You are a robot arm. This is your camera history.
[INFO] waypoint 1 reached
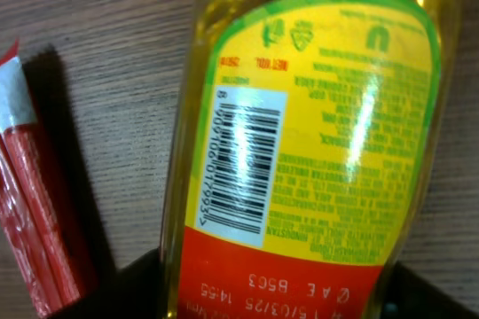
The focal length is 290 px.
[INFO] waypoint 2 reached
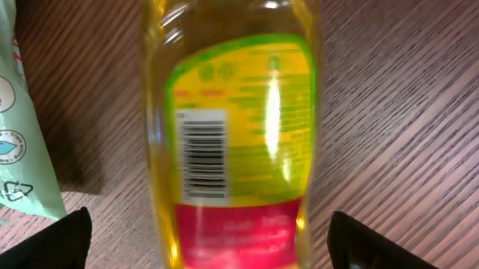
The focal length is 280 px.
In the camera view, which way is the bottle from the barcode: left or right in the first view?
right

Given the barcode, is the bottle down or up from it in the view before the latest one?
up

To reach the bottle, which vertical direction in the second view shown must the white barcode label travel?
up

